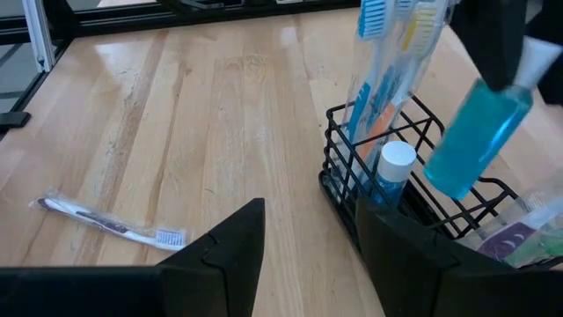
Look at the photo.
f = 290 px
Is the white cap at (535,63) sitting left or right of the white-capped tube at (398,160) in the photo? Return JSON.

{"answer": "right"}

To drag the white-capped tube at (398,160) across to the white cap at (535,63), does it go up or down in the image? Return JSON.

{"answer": "up"}

